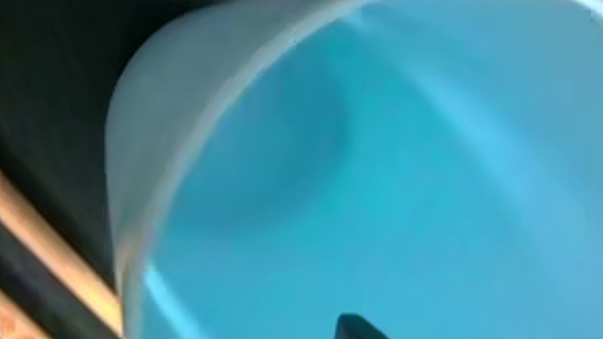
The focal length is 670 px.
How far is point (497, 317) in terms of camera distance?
12.0cm

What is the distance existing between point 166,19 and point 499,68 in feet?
0.242

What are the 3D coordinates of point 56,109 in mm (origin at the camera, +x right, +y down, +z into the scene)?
(-56, -14, 145)

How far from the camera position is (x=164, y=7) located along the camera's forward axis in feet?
0.490

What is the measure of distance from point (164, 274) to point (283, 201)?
0.111 ft

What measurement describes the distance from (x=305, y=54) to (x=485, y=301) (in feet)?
0.219

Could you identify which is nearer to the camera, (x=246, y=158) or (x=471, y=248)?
(x=471, y=248)

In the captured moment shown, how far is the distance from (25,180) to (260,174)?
0.057 meters

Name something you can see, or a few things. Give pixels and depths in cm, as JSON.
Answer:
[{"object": "blue cup", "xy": [434, 199], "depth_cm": 13.7}]

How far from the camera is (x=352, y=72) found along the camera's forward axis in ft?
0.505

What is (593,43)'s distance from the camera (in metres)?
0.099

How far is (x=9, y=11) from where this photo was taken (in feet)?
0.442

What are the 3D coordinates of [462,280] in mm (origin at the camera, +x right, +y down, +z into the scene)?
(27, 19, 127)

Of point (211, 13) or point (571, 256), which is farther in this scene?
point (211, 13)

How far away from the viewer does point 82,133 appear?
15.0 cm

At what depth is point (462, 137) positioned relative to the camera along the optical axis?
13.1cm

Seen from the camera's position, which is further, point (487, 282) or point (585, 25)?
point (487, 282)

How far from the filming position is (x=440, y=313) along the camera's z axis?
127 mm
